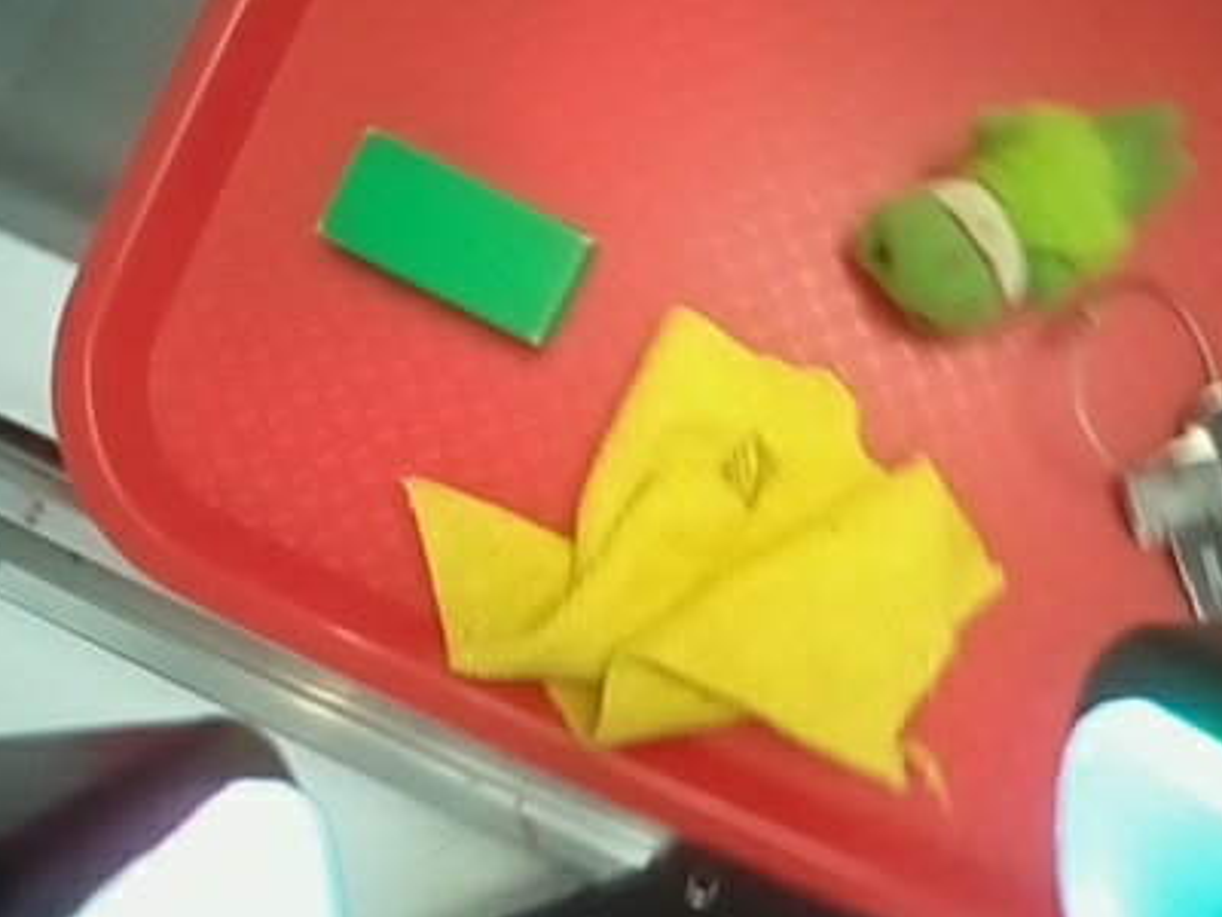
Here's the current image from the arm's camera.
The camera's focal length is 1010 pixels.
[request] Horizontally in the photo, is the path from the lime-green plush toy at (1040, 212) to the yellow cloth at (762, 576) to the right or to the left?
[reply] Left.
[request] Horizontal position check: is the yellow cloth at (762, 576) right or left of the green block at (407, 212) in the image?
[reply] Right.
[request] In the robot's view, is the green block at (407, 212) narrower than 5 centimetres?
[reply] Yes.
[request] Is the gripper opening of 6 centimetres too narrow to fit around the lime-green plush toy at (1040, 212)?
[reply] No.
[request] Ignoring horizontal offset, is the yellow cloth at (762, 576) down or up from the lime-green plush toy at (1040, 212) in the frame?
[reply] Down.
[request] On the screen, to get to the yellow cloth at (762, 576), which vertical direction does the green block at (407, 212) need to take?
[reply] Down.
